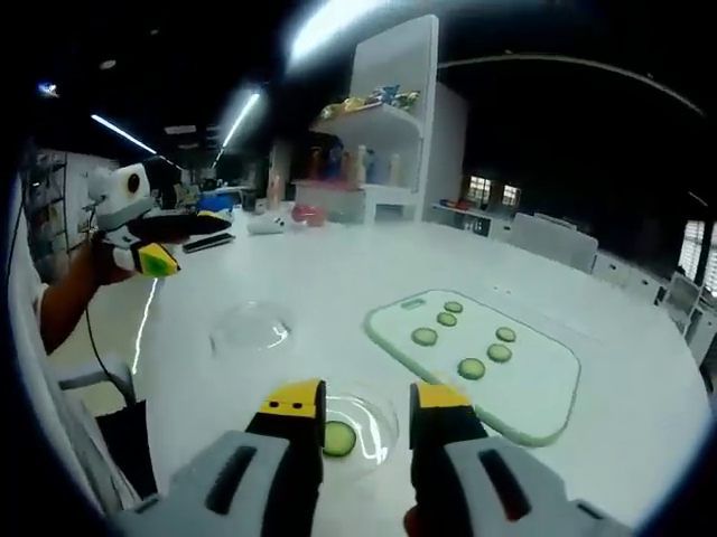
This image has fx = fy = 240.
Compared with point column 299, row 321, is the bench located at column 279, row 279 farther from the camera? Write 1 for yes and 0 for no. 1
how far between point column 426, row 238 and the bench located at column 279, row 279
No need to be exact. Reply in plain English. The Euclidean distance from point column 426, row 238 to the bench located at column 279, row 279 measures 0.58 meters.
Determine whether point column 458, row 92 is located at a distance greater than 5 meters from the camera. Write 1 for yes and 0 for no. 0
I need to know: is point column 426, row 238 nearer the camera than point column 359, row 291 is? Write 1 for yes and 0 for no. 0
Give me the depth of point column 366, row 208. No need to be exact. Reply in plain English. From the look of it, point column 366, row 208 is 0.96 meters from the camera.
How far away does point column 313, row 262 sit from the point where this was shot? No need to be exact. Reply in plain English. Along the camera's viewing axis, point column 313, row 262 is 0.51 meters out.
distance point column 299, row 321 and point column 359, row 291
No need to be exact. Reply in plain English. The vector from point column 299, row 321 to point column 359, row 291 has a length of 0.13 meters.
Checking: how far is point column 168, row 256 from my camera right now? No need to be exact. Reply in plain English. The range from the camera to point column 168, row 256 is 0.14 meters.
